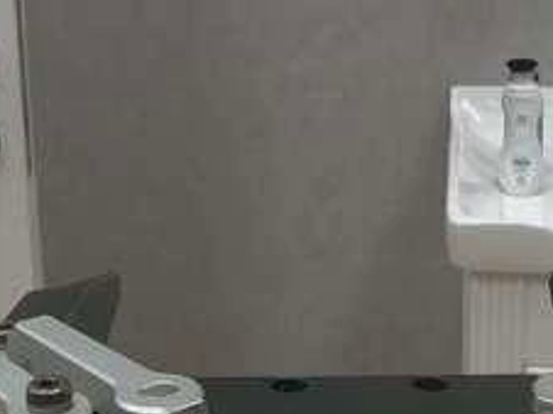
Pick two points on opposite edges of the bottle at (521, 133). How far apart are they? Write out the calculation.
Actual size ≈ 14.6 cm
Edges: (521, 60), (521, 194)
Size in pixels = 194 − 60 = 134 px
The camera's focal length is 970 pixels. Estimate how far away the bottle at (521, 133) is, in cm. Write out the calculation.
Depth = focal length × actual size ÷ size in pixels = 970 × 14.6 ÷ 134 = 105.7 cm
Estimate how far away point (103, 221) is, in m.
1.406
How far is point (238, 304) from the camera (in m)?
1.401
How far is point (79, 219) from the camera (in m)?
1.411
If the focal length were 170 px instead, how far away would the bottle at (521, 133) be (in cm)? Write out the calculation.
Depth = focal length × actual size ÷ size in pixels = 170 × 14.6 ÷ 134 = 18.5 cm
